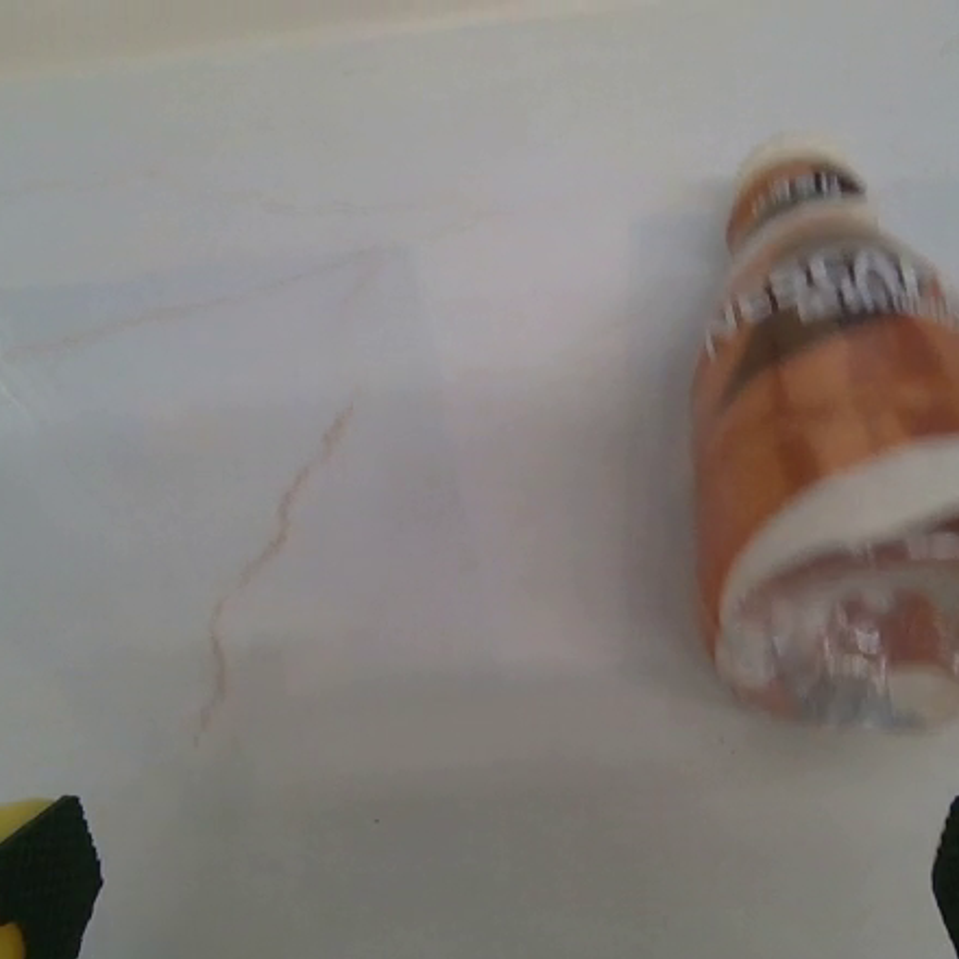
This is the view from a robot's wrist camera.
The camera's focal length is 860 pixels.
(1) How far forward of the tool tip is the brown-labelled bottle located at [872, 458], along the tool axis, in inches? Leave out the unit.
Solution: 2.1
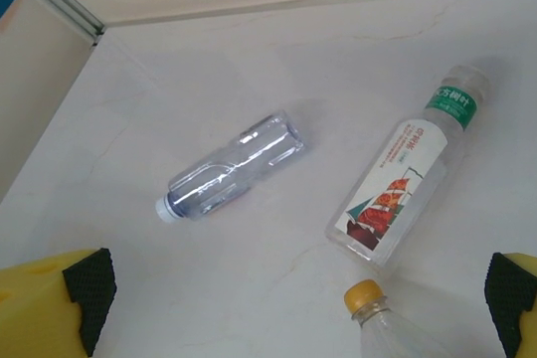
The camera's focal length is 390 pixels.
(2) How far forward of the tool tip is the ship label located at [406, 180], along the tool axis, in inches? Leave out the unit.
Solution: 7.6
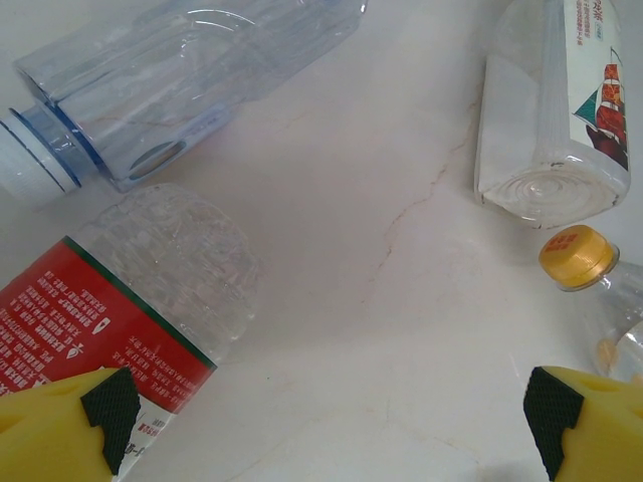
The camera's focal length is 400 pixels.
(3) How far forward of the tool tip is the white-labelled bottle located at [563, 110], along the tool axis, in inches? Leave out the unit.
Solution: 4.7
